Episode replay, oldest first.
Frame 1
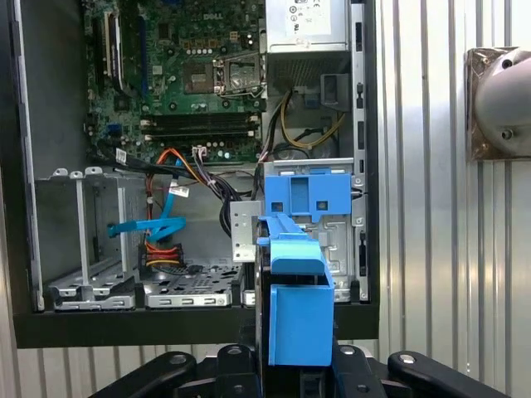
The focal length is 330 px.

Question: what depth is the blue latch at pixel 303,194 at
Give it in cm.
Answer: 31.5 centimeters.

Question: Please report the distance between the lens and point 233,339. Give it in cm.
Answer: 31.9 centimeters from the camera.

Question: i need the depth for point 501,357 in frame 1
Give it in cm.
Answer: The depth is 49.7 centimeters.

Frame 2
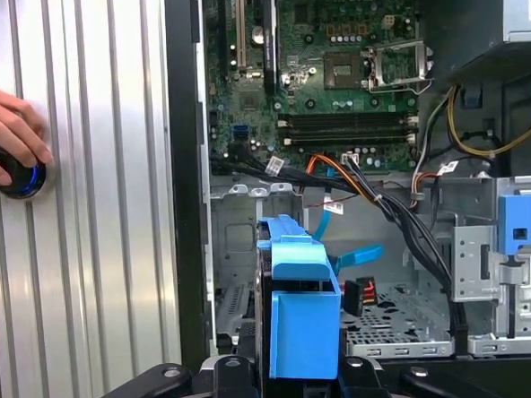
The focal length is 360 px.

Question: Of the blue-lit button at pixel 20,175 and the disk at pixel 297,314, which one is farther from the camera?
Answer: The farther one is the blue-lit button.

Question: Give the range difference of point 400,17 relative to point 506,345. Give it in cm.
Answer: by 13.5 centimeters

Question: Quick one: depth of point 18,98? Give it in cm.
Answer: Maybe 41.5 centimeters.

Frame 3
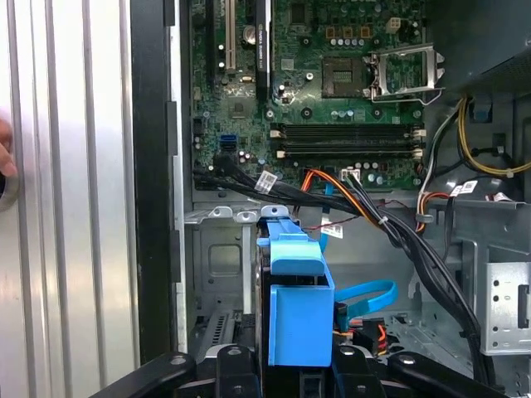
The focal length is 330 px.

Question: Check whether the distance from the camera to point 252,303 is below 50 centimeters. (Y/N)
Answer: Y

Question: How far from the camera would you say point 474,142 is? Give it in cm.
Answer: Looks like 36.1 centimeters.

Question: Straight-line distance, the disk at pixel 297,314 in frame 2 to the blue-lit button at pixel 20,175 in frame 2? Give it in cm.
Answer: 42.0 centimeters

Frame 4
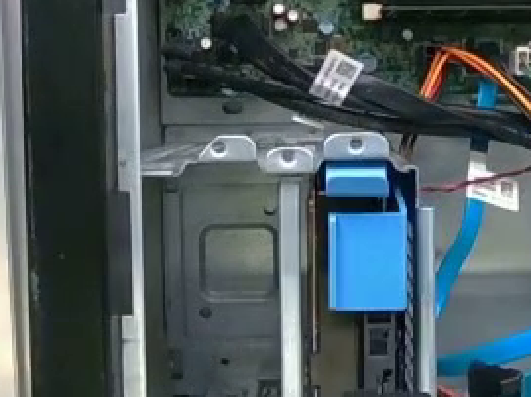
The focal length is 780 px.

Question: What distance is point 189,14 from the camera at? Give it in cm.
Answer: That's 34.1 centimeters.

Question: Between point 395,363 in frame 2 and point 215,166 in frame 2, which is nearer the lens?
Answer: Point 395,363 in frame 2 is nearer the lens.

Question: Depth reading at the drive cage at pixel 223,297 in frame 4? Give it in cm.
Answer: Around 37.3 centimeters.

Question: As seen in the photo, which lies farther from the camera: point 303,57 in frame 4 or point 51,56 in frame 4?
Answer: Point 303,57 in frame 4 is farther.

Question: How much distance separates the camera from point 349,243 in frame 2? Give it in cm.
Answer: Its depth is about 44.3 centimeters.

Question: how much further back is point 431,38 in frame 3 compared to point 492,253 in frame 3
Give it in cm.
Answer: Around 9.5 centimeters, I think.

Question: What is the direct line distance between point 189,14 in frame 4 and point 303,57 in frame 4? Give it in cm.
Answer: They're about 5.3 centimeters apart.

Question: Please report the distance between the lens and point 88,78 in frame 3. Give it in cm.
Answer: Somewhere near 35.9 centimeters.

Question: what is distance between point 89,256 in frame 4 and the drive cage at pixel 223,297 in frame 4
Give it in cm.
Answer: Around 18.1 centimeters, point to point.

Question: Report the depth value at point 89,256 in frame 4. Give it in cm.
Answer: About 19.7 centimeters.

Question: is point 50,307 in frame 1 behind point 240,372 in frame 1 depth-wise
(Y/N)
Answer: Y

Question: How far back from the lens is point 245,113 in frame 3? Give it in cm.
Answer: Point 245,113 in frame 3 sits about 34.4 centimeters away.

